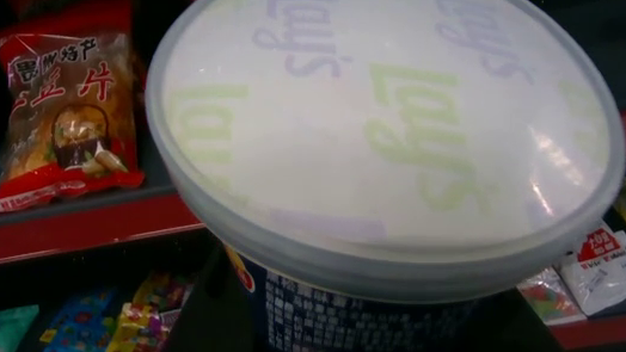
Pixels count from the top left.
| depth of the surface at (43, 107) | 43 cm |
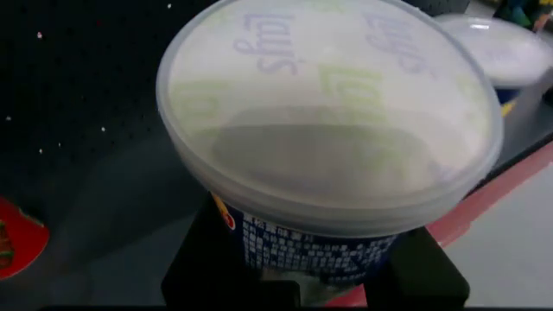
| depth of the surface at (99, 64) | 32 cm |
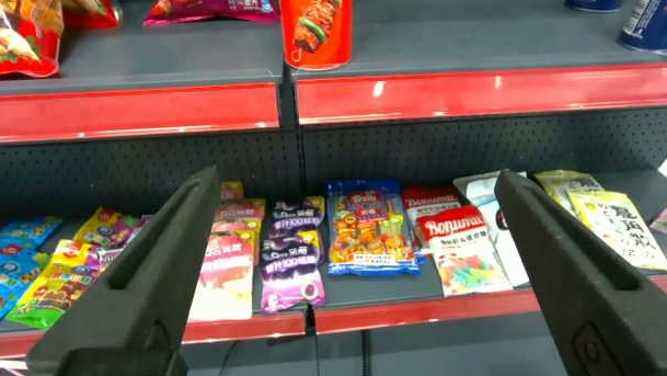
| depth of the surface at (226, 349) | 92 cm |
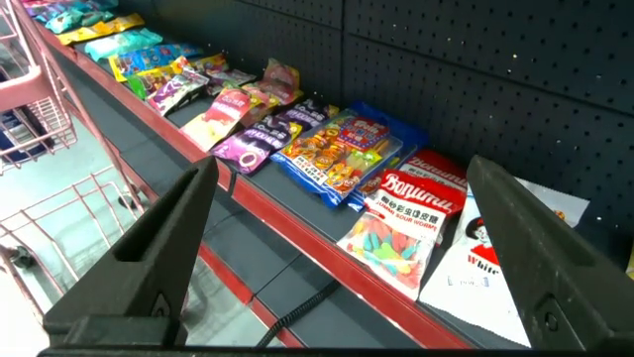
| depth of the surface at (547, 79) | 44 cm |
